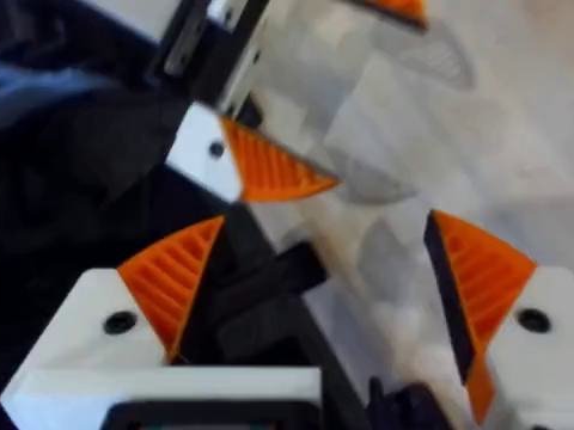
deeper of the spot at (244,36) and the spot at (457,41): The spot at (457,41)
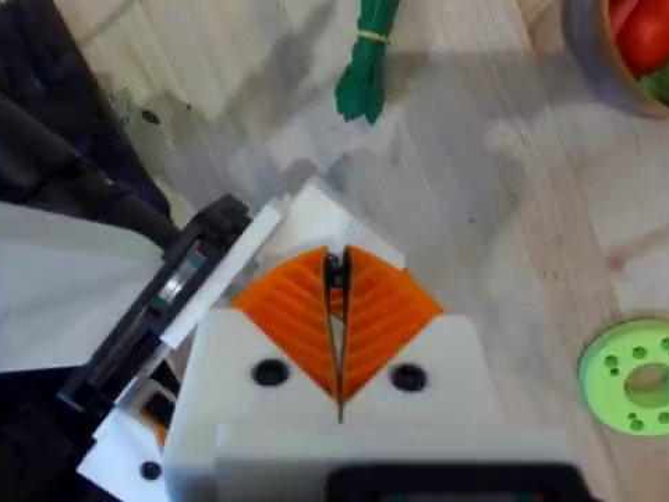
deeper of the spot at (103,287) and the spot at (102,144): The spot at (102,144)
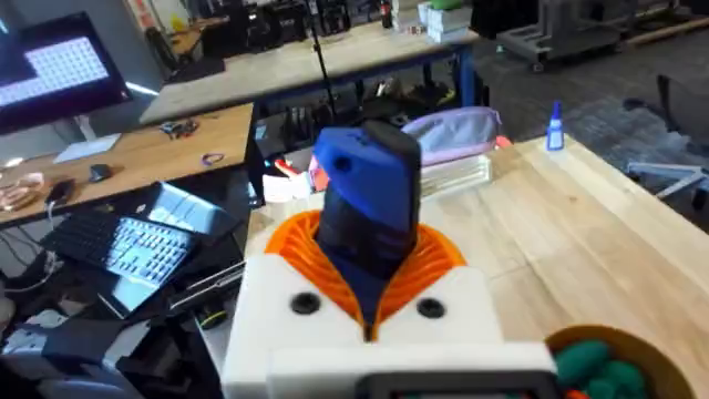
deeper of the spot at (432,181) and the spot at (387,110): The spot at (387,110)
